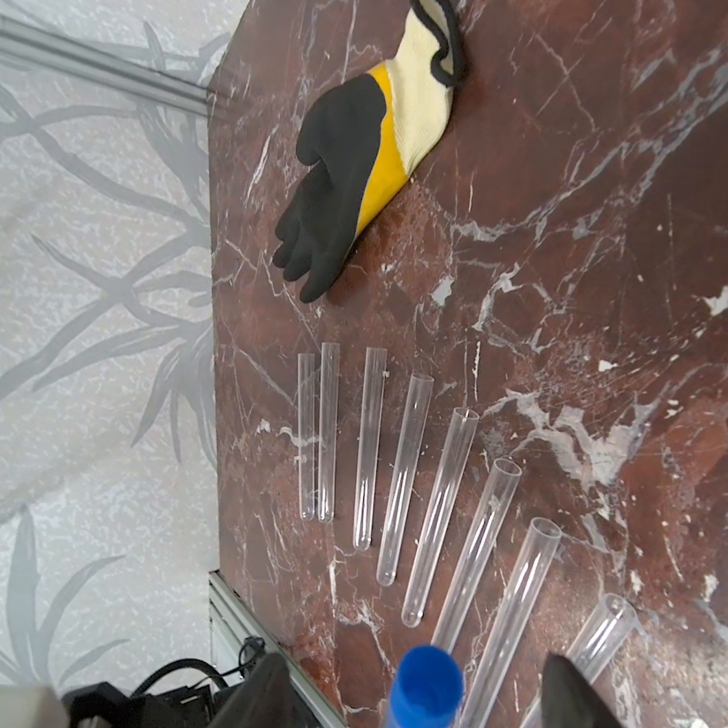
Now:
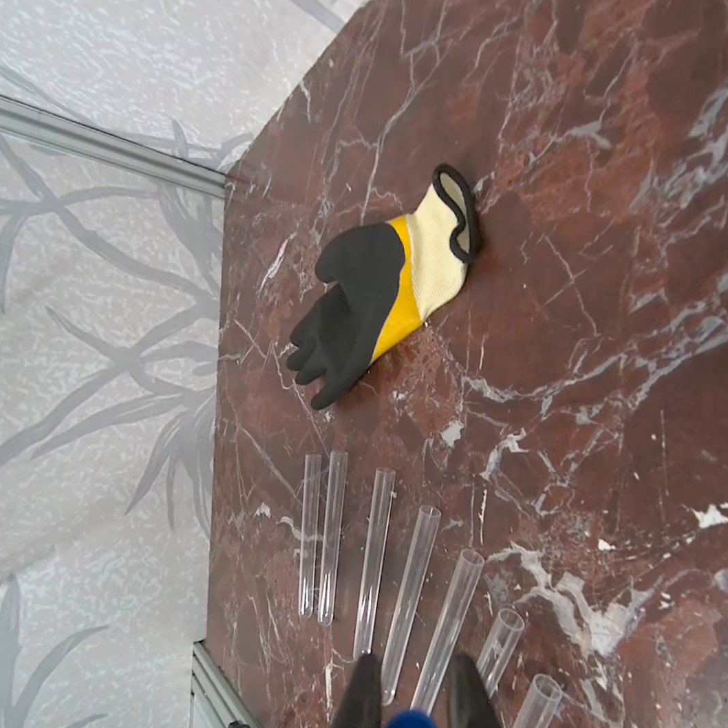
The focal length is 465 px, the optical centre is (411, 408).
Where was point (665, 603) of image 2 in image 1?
[672, 410]
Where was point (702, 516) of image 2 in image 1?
[714, 302]
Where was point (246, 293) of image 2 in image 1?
[234, 207]
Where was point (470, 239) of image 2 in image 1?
[454, 63]
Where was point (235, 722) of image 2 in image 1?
[250, 637]
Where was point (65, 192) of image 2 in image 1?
[39, 111]
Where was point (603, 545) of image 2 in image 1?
[603, 365]
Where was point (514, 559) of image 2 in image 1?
[510, 407]
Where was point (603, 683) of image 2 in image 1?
[605, 513]
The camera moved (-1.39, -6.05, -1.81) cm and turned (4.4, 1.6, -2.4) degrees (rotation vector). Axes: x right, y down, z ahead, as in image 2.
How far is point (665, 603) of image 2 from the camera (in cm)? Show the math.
Match in image 1: (672, 410)
Lens distortion: small, but non-square pixels can throw off triangulation
Depth by eye ≈ 20.4 cm
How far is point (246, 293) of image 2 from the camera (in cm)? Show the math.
Match in image 1: (234, 207)
Lens distortion: small, but non-square pixels can throw off triangulation
Depth by eye ≈ 64.3 cm
